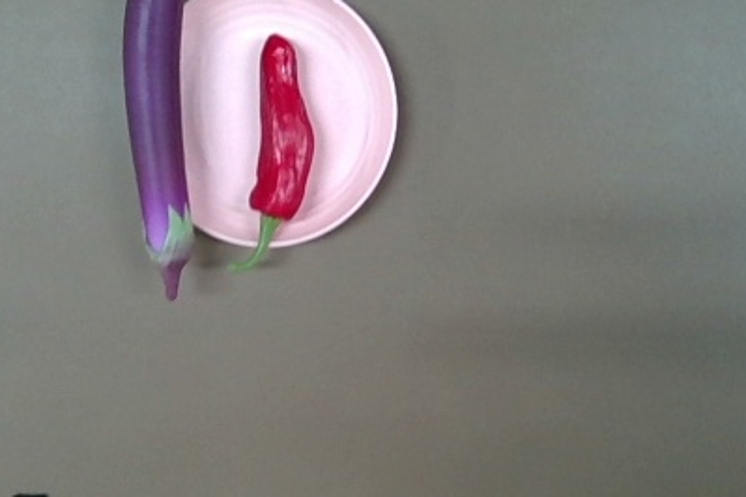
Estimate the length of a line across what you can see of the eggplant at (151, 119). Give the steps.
Real span ≈ 3.7 cm
Opposite edges: (127, 120), (179, 118)
Span in the image = √((179 − 127)² + (120 − 118)²) = 52 px
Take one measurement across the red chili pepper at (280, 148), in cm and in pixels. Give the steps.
Real span ≈ 15.4 cm
Opposite edges: (266, 252), (295, 48)
Span in the image = √((295 − 266)² + (252 − 48)²) = 206 px
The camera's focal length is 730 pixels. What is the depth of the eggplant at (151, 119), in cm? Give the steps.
Distance from the camera = focal length × real span ÷ span in the image = 730 × 3.7 ÷ 52 = 51.9 cm
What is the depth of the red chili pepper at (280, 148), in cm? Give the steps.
Distance from the camera = focal length × real span ÷ span in the image = 730 × 15.4 ÷ 206 = 54.6 cm
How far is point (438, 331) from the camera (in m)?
0.581
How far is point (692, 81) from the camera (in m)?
0.531
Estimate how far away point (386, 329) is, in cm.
58.5
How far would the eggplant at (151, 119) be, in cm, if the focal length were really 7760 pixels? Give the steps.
Distance from the camera = focal length × real span ÷ span in the image = 7760 × 3.7 ÷ 52 = 552.2 cm
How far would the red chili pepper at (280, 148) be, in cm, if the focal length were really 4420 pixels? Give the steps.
Distance from the camera = focal length × real span ÷ span in the image = 4420 × 15.4 ÷ 206 = 330.4 cm
